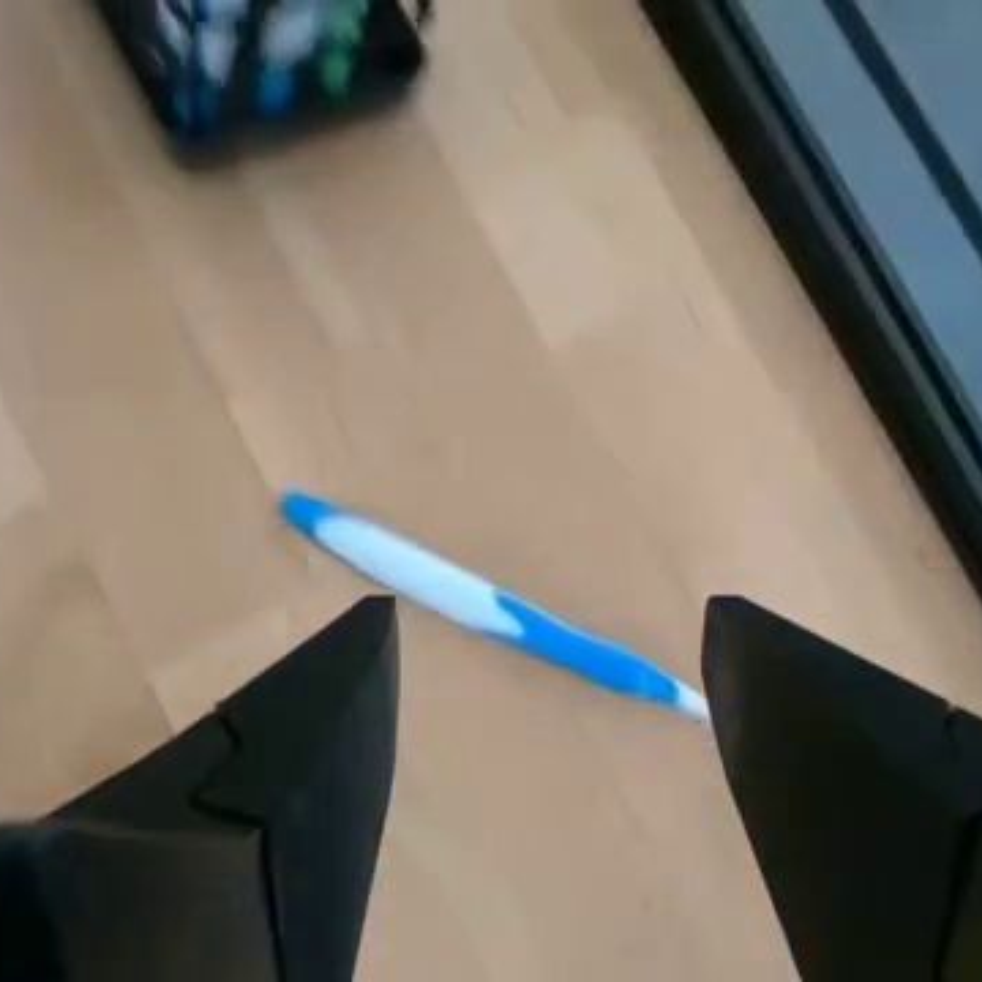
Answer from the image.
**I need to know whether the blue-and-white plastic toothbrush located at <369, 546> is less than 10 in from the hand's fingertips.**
yes

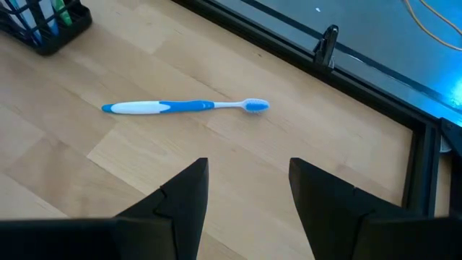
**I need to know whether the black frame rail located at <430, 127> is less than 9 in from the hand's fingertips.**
no

